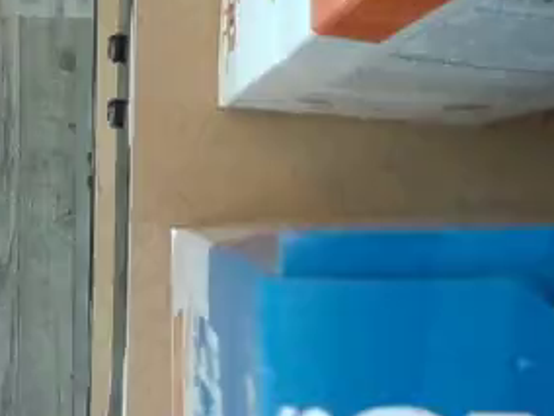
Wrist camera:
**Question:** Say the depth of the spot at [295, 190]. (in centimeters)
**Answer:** approx. 32.2 centimeters

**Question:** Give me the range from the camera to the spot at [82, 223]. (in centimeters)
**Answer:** approx. 102.6 centimeters

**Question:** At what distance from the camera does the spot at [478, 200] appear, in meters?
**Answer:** approx. 0.330 meters

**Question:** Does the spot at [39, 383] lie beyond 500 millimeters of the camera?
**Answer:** yes

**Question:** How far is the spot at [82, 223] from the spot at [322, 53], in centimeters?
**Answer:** approx. 83.7 centimeters

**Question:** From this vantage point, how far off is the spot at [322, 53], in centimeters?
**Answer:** approx. 20.9 centimeters

